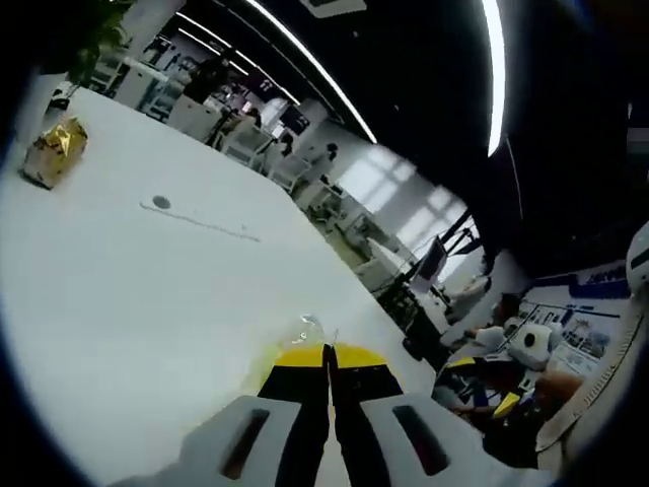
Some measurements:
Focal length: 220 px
the spot at [423, 230] depth estimate - 4.48 metres.
d(the spot at [168, 110], the spot at [395, 226]) - 4.83 metres.
the spot at [309, 62]–the spot at [359, 355] distance - 5.75 metres.
